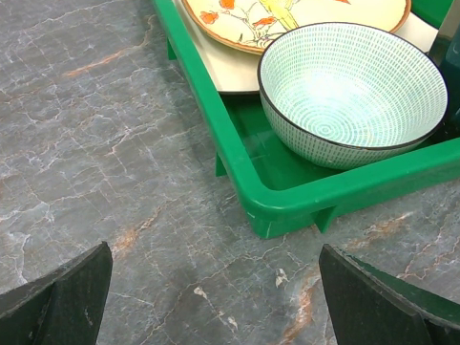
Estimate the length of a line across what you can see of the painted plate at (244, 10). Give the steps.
Actual span ≈ 17.9 cm
Opposite edges: (188, 12), (408, 12)
Apparent span = 408 - 188 = 220 px
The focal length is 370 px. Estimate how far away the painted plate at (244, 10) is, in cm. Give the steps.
Distance = focal length × actual span / apparent span = 370 × 17.9 / 220 = 30.1 cm
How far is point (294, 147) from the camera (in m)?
0.22
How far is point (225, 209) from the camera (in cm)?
24.3
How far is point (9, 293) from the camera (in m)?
0.10
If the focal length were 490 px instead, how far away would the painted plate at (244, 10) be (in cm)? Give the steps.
Distance = focal length × actual span / apparent span = 490 × 17.9 / 220 = 39.9 cm
